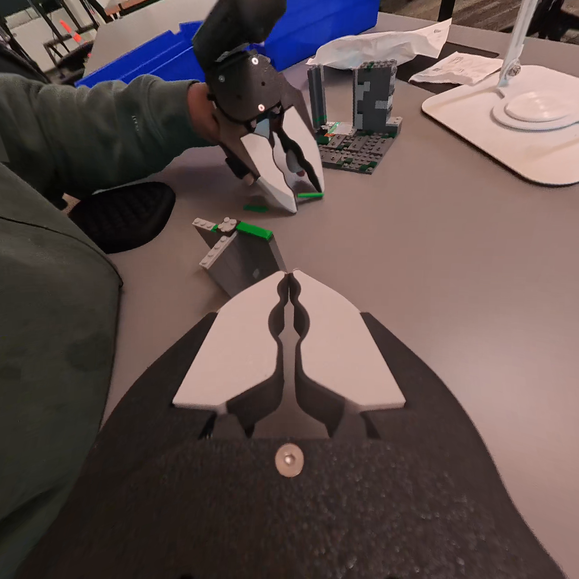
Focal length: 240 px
I need the depth offset of the black cushion @ (122, 213) relative to the grey wall sub-assembly @ (241, 254), please. (in meters) Just the number. -> 0.124
Give the depth of the white bag @ (376, 43) relative to the camera. (in meters) Just the number. -> 0.391
Looking at this photo, is the paper sheet @ (454, 67) or the surface at (64, 219) farther from where the picture was taken? -> paper sheet @ (454, 67)
Am I right that the surface at (425, 326) is closer to the camera than the surface at (459, 30), or not? -> yes
distance from camera to the green strip @ (254, 230) (meters)? Just the number. -> 0.191
Give the depth of the surface at (536, 430) relative to the camera. (in meters) Just the number. -> 0.145
